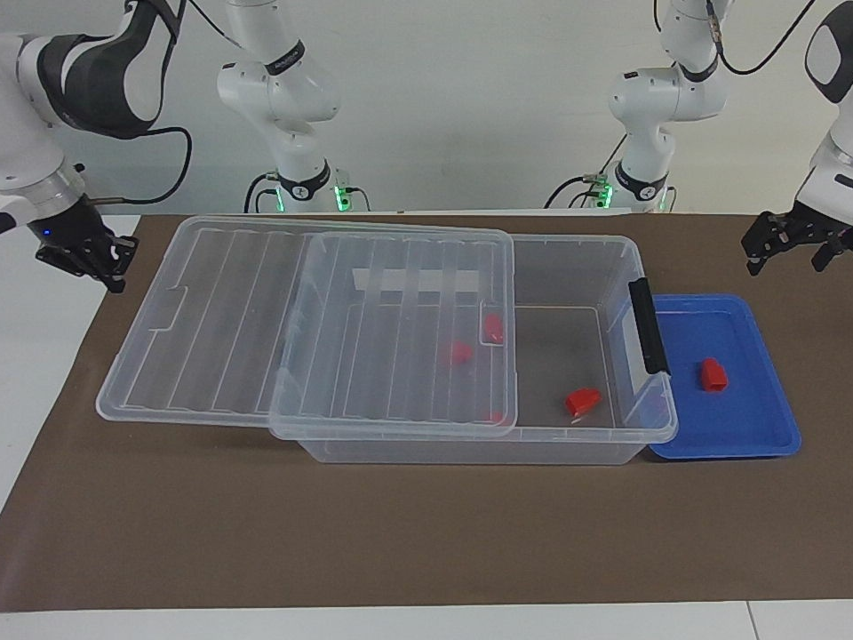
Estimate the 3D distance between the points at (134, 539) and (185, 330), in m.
0.325
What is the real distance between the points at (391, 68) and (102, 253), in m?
1.127
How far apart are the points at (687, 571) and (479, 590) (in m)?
0.312
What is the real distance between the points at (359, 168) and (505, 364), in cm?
131.4
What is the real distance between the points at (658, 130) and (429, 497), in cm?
89.7
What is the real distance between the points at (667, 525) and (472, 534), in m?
0.307
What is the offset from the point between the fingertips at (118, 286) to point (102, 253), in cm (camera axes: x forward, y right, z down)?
-7.5, 2.8, -3.9
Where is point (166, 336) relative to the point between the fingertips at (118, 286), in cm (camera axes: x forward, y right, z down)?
1.8, 6.1, 7.4
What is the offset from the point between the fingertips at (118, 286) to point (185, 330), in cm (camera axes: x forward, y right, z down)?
2.8, 8.3, 6.5
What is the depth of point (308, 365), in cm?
80.9
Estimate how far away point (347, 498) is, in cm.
86.9
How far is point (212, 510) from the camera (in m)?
0.856
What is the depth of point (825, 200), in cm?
56.2
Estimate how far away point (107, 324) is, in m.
1.050
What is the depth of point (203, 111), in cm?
168.7
